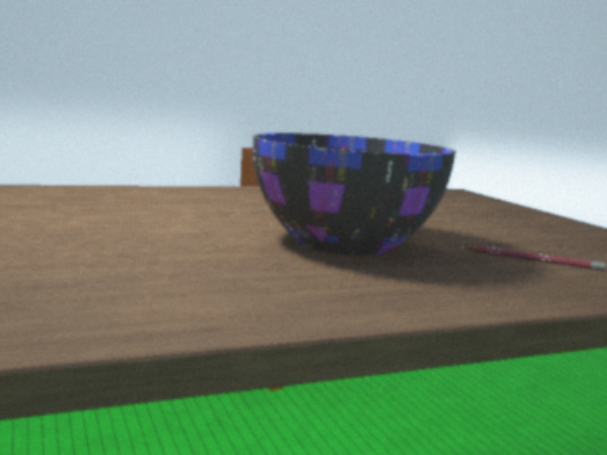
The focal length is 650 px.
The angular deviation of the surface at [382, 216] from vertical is 28 deg.
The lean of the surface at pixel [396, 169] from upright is 4 deg.
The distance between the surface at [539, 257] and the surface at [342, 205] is 0.23 m.
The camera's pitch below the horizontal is 12 deg.
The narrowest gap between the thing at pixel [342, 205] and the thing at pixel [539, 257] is 0.05 m.
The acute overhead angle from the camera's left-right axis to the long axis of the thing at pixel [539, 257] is 20 deg.
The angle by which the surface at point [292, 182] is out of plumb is 14 deg.
